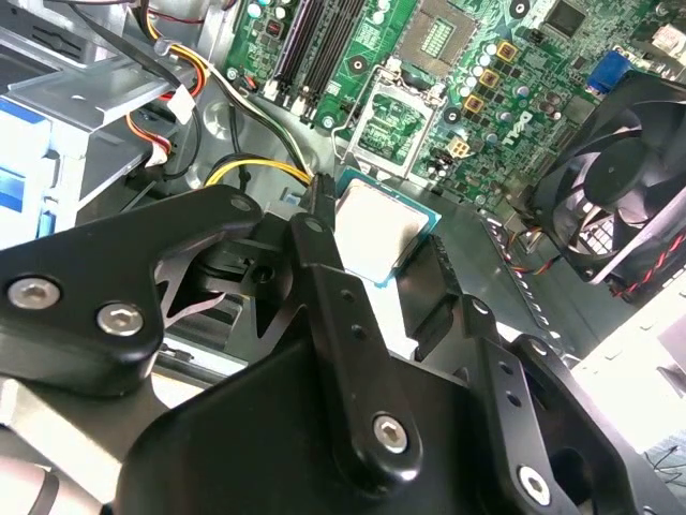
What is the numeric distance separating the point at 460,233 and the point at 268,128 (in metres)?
0.157

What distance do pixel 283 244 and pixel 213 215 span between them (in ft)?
0.065

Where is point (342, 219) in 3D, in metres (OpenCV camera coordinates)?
(0.000, -0.012, 0.147)

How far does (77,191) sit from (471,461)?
7.12 inches

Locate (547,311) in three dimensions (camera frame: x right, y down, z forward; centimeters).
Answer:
(12.2, 3.4, 25.1)

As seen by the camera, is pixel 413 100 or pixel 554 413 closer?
pixel 554 413

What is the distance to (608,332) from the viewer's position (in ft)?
0.696

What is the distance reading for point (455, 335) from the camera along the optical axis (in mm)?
113

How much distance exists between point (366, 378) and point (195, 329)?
172 millimetres

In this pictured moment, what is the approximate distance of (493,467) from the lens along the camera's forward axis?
0.069m

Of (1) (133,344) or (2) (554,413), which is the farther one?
(2) (554,413)

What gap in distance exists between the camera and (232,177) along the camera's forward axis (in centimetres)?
33.9

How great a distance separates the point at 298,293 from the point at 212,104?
0.261 m

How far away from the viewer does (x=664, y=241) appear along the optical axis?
0.602 ft

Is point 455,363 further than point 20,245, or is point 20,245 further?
point 455,363

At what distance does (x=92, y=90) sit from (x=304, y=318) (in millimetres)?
171

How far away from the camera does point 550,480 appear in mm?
70

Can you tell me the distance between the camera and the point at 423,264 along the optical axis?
146mm

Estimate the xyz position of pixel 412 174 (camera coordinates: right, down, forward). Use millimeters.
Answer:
(54, -62, 327)

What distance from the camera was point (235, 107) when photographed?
30.8 centimetres

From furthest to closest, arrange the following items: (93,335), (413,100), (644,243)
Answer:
(413,100), (644,243), (93,335)

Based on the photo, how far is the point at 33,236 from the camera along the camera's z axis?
0.183 meters

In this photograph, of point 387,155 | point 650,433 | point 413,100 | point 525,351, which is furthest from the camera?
point 650,433
